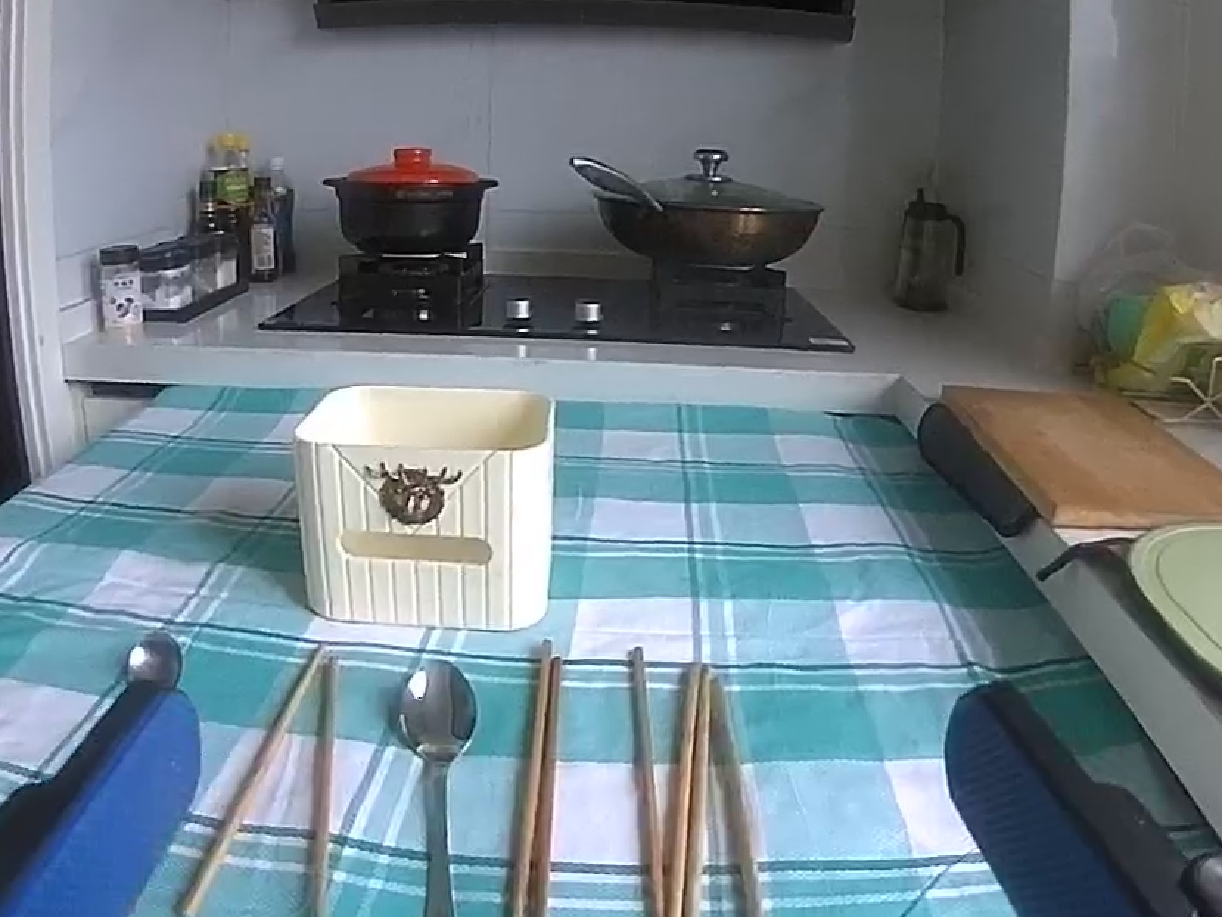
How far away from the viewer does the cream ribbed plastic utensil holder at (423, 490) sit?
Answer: I'd say 54.4 cm.
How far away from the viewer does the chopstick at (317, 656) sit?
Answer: I'd say 53.1 cm.
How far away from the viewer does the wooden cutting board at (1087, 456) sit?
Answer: I'd say 67.2 cm.
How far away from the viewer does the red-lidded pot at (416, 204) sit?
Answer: I'd say 120.7 cm.
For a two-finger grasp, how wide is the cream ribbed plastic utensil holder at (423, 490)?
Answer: 15.9 cm
